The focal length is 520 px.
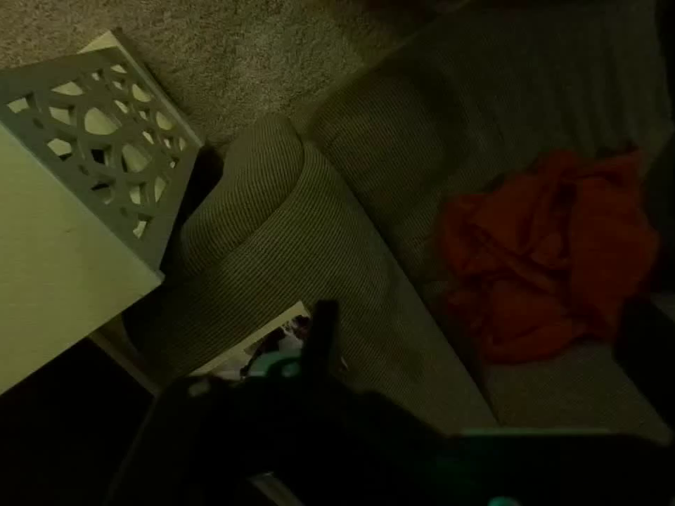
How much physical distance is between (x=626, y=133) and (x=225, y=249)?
764 mm

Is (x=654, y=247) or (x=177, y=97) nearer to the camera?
(x=654, y=247)

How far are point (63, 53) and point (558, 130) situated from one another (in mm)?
996

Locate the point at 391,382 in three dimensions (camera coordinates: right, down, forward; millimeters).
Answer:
(79, 190, 749)

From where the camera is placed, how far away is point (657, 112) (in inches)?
36.18

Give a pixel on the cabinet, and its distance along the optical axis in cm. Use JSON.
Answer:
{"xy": [15, 246], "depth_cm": 49.8}

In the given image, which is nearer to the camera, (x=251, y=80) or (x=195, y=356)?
(x=195, y=356)

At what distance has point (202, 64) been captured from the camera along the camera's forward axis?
115.3cm

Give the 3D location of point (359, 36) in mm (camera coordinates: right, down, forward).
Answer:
(51, -490, 1168)

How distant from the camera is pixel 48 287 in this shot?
1.701 ft

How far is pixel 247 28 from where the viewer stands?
1136 mm

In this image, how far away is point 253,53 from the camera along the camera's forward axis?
1156 millimetres

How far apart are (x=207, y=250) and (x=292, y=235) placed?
109 mm

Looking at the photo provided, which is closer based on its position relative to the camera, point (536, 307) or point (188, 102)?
point (536, 307)

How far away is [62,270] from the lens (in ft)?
1.69

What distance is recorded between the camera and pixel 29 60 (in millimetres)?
1109

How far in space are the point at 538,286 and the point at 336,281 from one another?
40.9 cm

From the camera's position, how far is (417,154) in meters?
0.89
